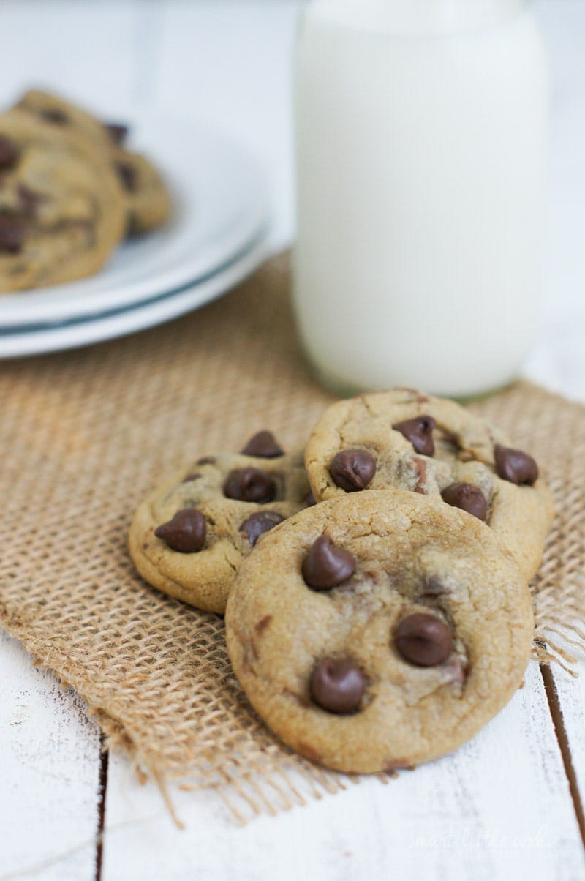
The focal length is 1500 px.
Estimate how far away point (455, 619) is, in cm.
31.0
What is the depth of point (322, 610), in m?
0.312
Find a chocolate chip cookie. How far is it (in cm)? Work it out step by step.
Position in the image: (379, 630)
Edge pixels: (228, 648), (529, 609)
Size in the image = √((529 - 228)² + (648 - 609)²) = 304 px
Physical size ≈ 6.3 cm
Depth = focal length × physical size / size in the image = 1500 × 6.3 / 304 = 31.1 cm
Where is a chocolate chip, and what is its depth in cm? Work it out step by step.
Position in the image: (423, 639)
Edge pixels: (396, 627), (450, 653)
Size in the image = √((450 - 396)² + (653 - 627)²) = 60 px
Physical size ≈ 1.2 cm
Depth = focal length × physical size / size in the image = 1500 × 1.2 / 60 = 30.0 cm
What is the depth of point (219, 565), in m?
0.346
